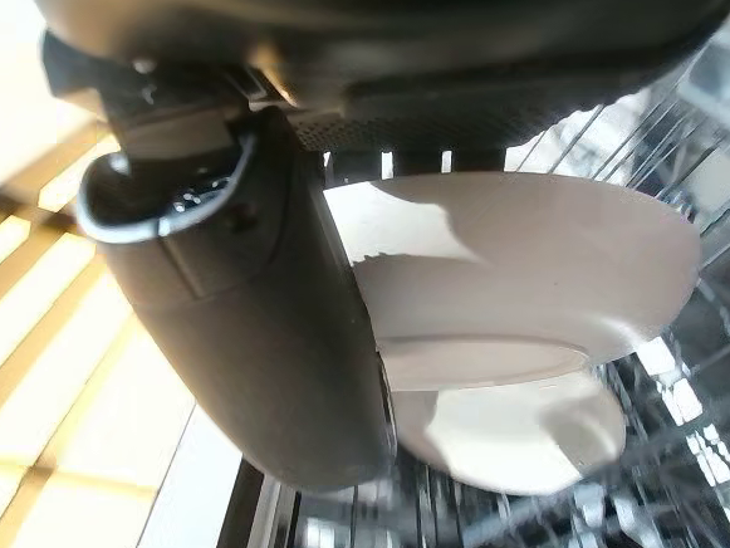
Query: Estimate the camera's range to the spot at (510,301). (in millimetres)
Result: 102 mm.
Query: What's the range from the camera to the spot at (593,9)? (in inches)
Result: Close to 1.7 in.
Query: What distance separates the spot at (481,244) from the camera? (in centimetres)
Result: The camera is 9.3 cm from the spot at (481,244).
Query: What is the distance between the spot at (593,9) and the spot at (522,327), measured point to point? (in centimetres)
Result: Around 8.0 cm, point to point.
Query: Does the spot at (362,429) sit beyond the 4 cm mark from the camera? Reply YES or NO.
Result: YES
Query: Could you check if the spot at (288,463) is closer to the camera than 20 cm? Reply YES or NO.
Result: YES
